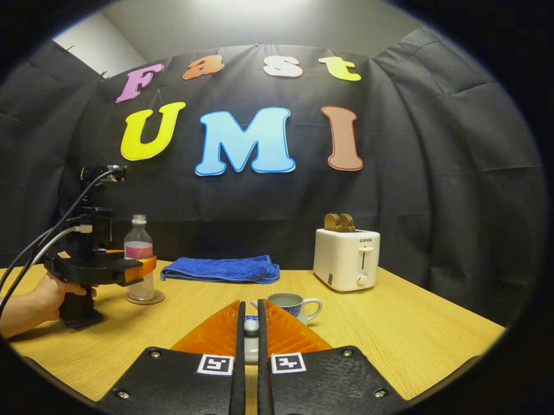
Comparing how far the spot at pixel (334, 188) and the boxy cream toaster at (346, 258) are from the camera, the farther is the spot at pixel (334, 188).
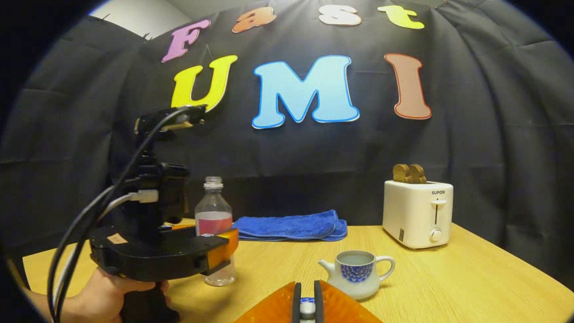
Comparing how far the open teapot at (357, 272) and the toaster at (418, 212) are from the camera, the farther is the toaster.
